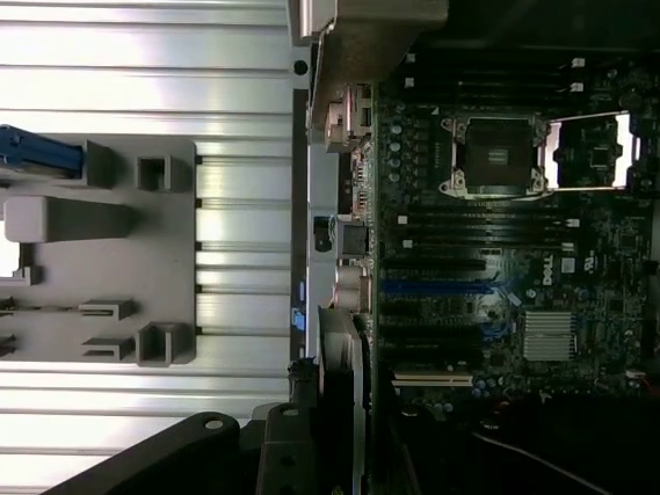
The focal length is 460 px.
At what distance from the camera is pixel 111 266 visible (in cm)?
41.3

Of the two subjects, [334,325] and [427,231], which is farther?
[427,231]

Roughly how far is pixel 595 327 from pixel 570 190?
12.9 cm

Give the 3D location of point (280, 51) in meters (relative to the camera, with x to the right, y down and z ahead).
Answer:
(-0.045, -0.177, 0.408)

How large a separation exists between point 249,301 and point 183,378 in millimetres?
97

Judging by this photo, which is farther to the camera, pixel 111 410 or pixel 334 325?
pixel 111 410

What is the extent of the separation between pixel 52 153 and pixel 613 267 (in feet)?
1.557

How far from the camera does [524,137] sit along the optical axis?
403mm

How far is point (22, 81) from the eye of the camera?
0.407 metres

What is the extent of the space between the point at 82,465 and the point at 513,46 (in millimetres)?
551

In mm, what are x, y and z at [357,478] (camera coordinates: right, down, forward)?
(7, 61, 120)

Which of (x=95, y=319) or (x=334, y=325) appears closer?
(x=334, y=325)

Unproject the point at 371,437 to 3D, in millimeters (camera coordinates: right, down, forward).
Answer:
(11, 49, 119)

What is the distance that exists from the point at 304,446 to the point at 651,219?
441 mm

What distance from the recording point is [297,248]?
0.406m

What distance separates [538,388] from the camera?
1.377 ft

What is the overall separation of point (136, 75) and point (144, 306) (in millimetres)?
212

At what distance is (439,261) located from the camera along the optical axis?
1.330ft

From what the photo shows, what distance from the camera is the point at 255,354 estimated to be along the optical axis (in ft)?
1.399

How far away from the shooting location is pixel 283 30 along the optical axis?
1.335ft

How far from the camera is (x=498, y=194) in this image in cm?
40.6
